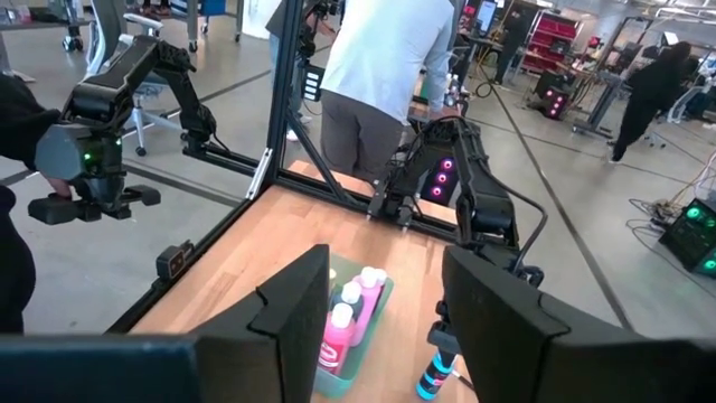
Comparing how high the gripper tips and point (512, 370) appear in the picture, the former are higher.
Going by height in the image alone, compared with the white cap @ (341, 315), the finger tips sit higher.
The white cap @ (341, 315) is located 42.8 cm from the end effector's fingertips.
